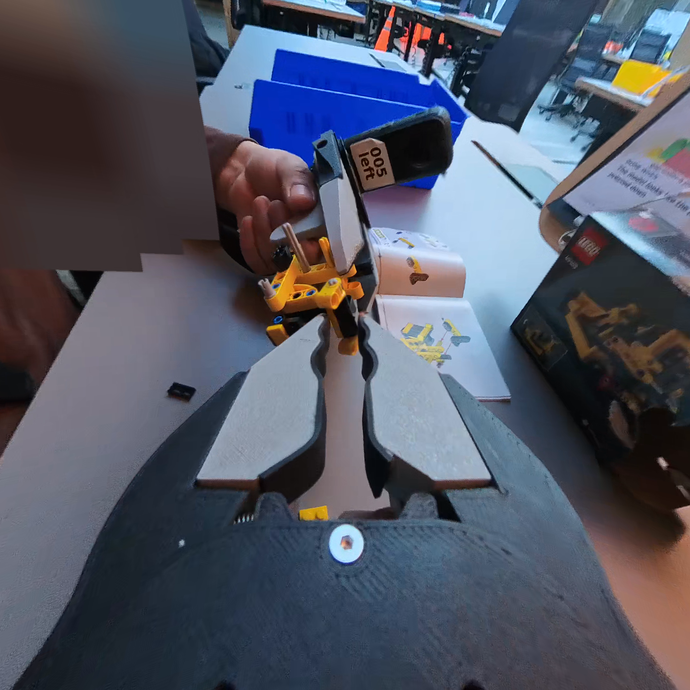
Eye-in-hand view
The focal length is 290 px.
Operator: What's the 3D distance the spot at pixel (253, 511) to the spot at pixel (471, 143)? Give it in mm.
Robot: ~821mm
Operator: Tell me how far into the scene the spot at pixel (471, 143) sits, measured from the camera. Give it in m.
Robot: ~0.650m
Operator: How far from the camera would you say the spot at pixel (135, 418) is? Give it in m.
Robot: ~0.190m
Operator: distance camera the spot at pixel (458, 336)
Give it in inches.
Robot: ~10.8in
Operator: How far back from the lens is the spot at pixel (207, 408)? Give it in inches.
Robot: ~3.2in
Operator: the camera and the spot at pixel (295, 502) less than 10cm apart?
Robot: No
